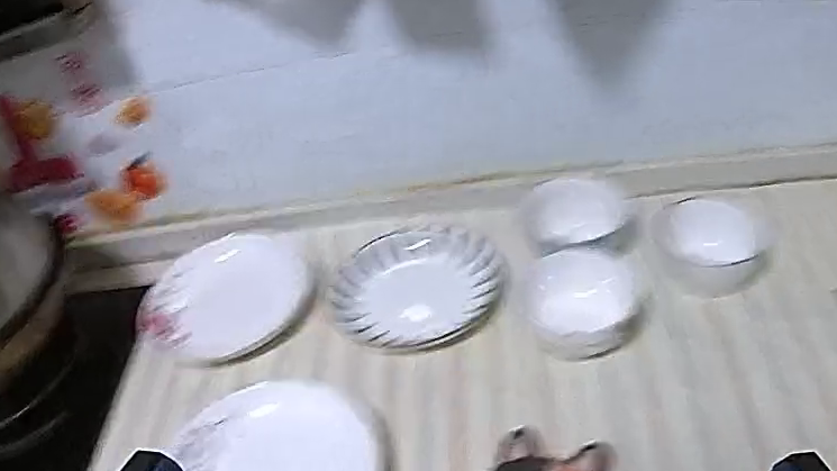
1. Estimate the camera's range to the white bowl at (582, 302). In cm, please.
68.4cm
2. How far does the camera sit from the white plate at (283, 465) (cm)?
57.9cm
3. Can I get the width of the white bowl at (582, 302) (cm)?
11.2cm
